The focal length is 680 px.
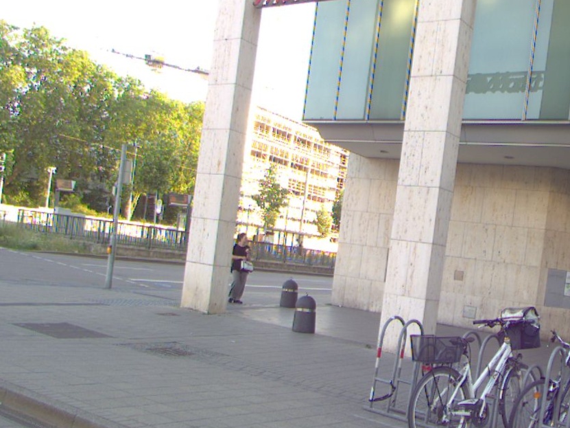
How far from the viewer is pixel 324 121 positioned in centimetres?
1722

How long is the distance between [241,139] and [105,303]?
4.26 m

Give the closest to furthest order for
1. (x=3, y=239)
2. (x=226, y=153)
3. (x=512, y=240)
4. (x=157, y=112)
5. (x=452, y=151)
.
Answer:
(x=452, y=151), (x=226, y=153), (x=512, y=240), (x=3, y=239), (x=157, y=112)

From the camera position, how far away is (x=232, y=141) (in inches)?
575

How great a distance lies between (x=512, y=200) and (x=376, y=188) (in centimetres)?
403

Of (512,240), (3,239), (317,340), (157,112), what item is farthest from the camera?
(157,112)

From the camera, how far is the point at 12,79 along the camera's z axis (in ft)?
254

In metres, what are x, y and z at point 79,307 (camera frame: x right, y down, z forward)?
(-3.77, 1.70, 13.37)

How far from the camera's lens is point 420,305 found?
36.4 feet

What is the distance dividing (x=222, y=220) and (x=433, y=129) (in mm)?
5148

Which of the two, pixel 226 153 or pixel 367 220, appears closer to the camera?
pixel 226 153

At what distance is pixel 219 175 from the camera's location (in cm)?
1457

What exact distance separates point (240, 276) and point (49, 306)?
534 centimetres

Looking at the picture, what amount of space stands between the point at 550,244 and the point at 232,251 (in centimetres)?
771

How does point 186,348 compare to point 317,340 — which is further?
point 317,340

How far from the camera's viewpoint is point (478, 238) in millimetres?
17026

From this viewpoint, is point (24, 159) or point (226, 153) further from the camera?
point (24, 159)

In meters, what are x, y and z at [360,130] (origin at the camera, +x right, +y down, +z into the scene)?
(1.89, -1.97, 16.85)

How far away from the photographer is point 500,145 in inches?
569

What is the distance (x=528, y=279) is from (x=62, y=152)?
77074mm

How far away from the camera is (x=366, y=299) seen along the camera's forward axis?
18.8 metres

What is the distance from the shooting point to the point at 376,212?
18932mm

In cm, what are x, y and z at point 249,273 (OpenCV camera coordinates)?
(-84, 143, 1738)
